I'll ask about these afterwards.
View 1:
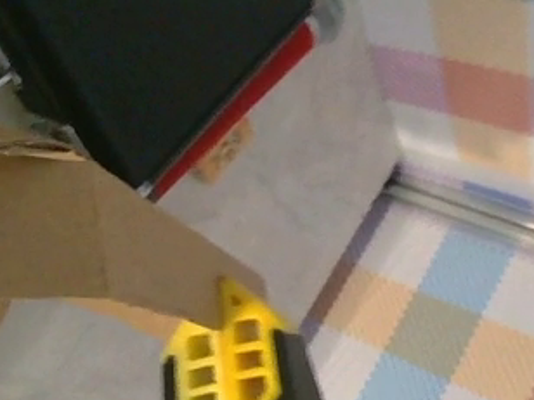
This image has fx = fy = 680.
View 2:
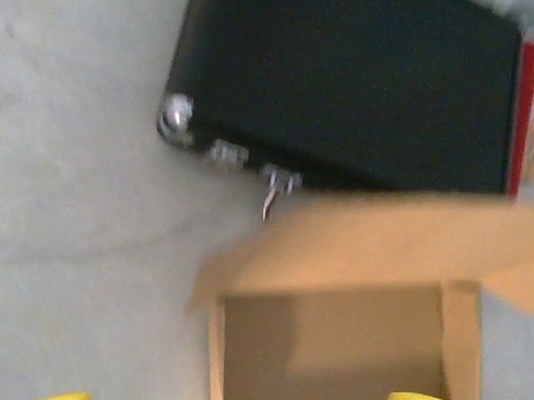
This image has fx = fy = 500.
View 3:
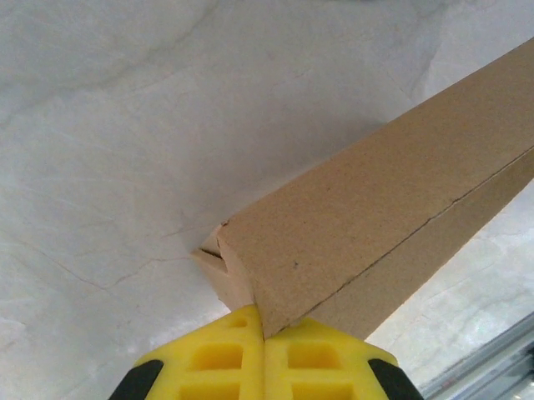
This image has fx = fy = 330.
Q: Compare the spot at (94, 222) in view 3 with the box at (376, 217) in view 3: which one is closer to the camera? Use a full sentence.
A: In the comparison between the spot at (94, 222) in view 3 and the box at (376, 217) in view 3, the closer to the camera is the box at (376, 217) in view 3.
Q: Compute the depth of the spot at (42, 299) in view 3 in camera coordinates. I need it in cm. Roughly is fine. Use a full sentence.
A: The camera's distance to the spot at (42, 299) in view 3 comes out to 20 cm.
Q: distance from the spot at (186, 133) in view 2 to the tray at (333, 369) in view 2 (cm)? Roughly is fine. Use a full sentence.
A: The direct distance between the spot at (186, 133) in view 2 and the tray at (333, 369) in view 2 works out to 22 cm.
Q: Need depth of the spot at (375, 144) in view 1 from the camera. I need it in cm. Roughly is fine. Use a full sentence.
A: Along the camera's viewing axis, the spot at (375, 144) in view 1 is 78 cm out.
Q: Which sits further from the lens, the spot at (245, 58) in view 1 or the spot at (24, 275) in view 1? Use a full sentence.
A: Of the spot at (24, 275) in view 1 and the spot at (245, 58) in view 1, the camera is farther from the spot at (245, 58) in view 1.
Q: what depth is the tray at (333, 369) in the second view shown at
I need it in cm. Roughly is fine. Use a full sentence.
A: The tray at (333, 369) in the second view shown sits 40 cm from the camera.
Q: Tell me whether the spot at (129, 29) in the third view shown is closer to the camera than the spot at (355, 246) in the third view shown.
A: nope
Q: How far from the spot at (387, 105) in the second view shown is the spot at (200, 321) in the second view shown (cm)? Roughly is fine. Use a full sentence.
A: Measured in 3D, the distance from the spot at (200, 321) in the second view shown to the spot at (387, 105) in the second view shown is 22 cm.
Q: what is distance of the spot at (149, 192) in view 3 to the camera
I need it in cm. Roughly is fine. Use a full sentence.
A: Along the camera's viewing axis, the spot at (149, 192) in view 3 is 22 cm out.
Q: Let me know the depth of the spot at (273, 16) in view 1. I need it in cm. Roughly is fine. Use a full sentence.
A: As far as I can tell, the spot at (273, 16) in view 1 is 45 cm from the camera.
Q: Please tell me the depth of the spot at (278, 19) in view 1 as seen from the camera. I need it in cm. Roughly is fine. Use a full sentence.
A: Relative to the camera, the spot at (278, 19) in view 1 sits at a depth of 46 cm.
